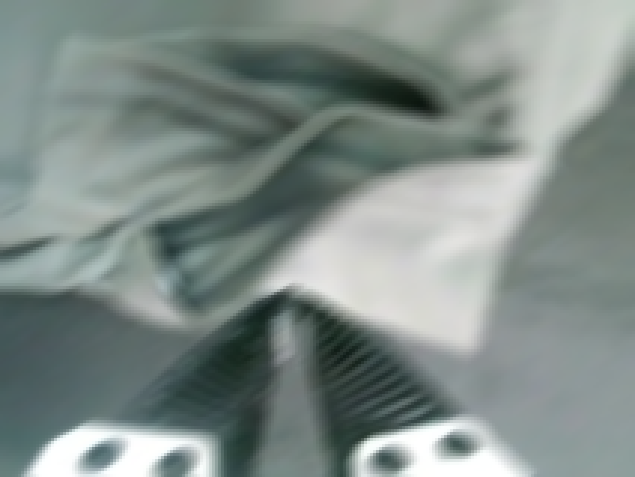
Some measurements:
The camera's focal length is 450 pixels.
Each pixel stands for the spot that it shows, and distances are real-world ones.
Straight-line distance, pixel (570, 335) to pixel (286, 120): 139 millimeters.
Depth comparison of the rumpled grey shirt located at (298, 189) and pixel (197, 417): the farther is the rumpled grey shirt located at (298, 189).
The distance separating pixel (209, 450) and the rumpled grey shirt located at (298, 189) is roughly 90 millimeters.
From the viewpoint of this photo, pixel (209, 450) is 74 millimeters away.
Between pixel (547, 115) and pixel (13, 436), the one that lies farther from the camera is pixel (13, 436).
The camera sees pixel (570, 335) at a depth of 181 millimeters.
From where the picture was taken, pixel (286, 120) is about 141 millimeters away.
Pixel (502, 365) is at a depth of 187 millimeters.
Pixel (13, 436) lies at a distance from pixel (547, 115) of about 262 millimeters.
